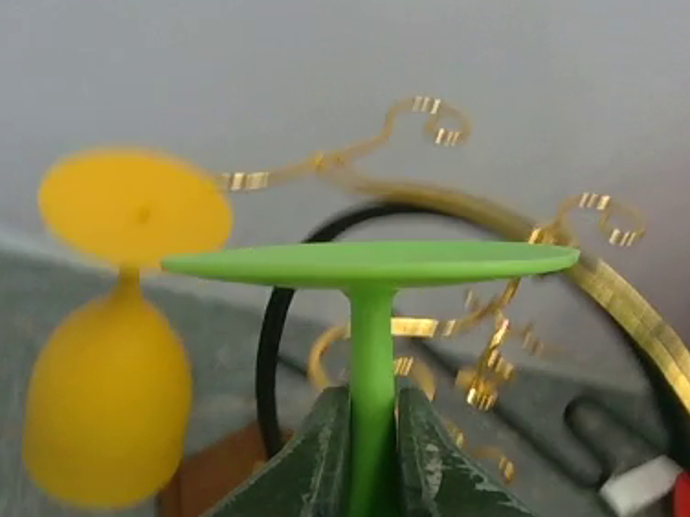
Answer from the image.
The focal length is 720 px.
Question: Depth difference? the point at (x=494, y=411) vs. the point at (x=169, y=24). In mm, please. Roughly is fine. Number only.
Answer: 125

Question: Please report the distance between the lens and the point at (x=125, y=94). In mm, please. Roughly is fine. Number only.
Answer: 555

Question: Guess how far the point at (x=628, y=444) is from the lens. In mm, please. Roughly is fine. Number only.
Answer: 675

